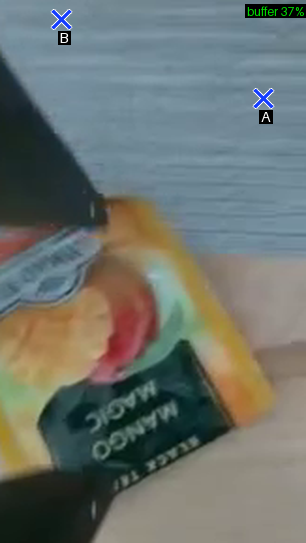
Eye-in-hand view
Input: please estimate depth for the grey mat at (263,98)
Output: 15.2 cm
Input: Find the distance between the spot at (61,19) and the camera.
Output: 17.0 cm
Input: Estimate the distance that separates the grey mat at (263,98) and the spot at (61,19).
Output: 6.1 cm
